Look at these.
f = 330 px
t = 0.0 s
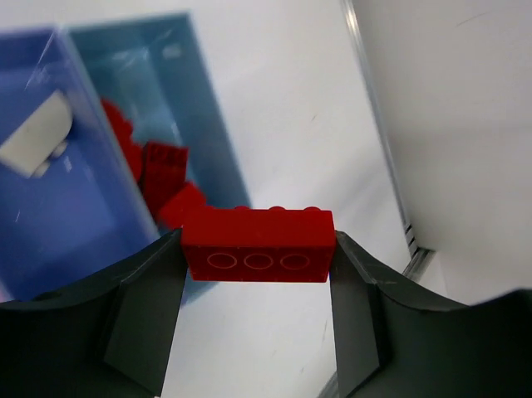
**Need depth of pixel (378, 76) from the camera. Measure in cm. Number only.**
48.5

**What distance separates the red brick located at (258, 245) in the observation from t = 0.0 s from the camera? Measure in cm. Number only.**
13.1

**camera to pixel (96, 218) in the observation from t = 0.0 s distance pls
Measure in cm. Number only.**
23.4

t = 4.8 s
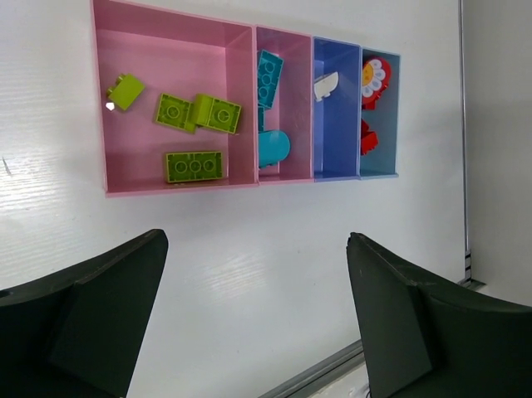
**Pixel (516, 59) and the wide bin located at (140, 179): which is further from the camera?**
pixel (516, 59)

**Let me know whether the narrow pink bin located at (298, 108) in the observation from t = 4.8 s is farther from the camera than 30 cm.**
yep

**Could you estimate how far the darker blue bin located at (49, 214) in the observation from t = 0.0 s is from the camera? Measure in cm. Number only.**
21.4

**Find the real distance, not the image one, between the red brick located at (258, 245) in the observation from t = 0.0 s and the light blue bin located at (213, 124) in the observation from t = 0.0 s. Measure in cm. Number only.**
12.3

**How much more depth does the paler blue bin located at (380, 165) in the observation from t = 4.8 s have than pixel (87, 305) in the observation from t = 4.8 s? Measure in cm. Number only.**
39.3

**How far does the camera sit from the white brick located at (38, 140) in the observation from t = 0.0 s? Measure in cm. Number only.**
18.0

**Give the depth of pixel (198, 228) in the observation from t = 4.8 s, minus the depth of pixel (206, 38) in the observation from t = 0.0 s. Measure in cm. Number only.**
11.9

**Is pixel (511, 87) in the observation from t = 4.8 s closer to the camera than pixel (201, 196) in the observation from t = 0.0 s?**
nope

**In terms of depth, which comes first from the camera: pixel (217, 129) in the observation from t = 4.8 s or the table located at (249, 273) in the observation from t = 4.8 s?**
pixel (217, 129) in the observation from t = 4.8 s

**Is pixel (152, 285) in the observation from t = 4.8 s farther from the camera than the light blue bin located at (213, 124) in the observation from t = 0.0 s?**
nope

